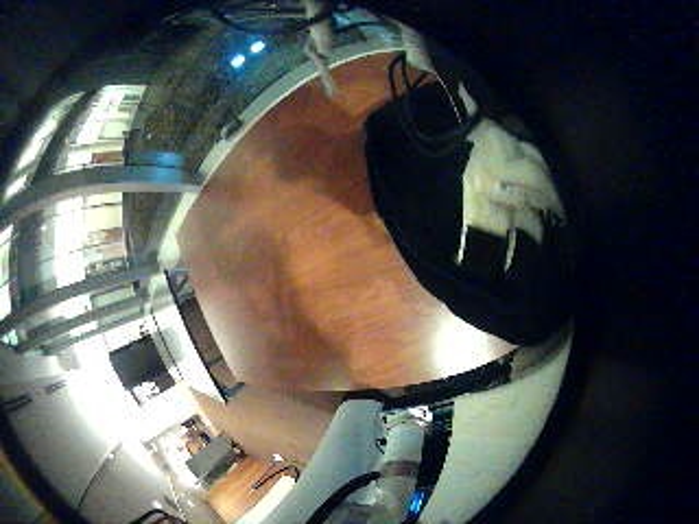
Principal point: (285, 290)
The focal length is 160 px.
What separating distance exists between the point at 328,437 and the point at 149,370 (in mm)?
5252

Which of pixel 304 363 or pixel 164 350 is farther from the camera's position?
pixel 164 350

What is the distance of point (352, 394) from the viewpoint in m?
1.13

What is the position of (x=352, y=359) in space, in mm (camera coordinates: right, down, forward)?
(127, 128, 278)

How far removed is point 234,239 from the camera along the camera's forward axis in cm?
36.2

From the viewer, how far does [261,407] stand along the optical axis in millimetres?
2048

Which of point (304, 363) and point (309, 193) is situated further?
point (304, 363)

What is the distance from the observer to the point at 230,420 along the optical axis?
3119mm

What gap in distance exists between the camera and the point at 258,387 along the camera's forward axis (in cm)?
190.9

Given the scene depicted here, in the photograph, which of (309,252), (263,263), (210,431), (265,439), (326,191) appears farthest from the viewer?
(210,431)

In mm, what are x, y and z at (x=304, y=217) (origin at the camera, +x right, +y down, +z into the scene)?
(33, -123, 259)

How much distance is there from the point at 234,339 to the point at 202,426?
8.61 metres

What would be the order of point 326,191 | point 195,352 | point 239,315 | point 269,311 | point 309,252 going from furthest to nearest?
point 195,352
point 239,315
point 269,311
point 309,252
point 326,191

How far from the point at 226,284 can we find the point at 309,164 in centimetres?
33.9

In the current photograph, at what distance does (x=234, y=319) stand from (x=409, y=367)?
16.58 inches

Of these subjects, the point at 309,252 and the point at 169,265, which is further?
the point at 169,265

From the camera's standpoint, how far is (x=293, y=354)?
35.5 centimetres

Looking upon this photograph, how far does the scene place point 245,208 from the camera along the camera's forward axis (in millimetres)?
321

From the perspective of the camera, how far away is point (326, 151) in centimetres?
20.6

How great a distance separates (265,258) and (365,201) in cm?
21.0

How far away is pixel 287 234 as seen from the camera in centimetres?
28.6

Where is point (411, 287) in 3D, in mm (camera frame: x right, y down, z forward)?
(182, -5, 198)

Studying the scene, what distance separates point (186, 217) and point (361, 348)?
0.61m
